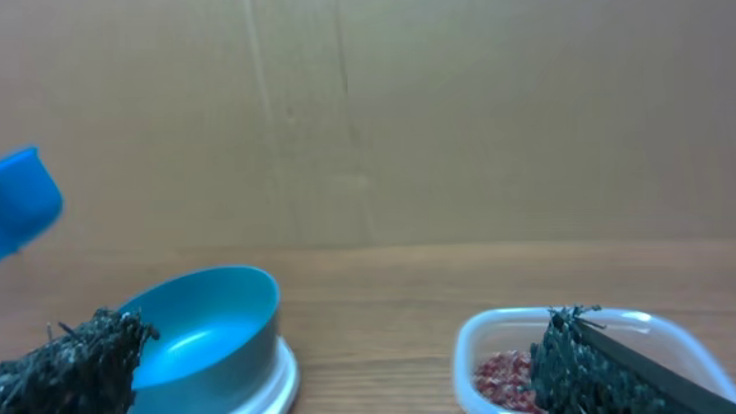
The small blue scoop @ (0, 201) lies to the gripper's left.
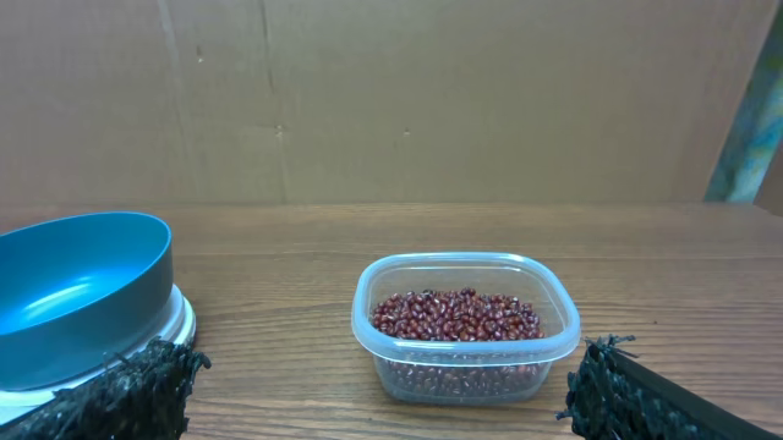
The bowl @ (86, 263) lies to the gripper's left.
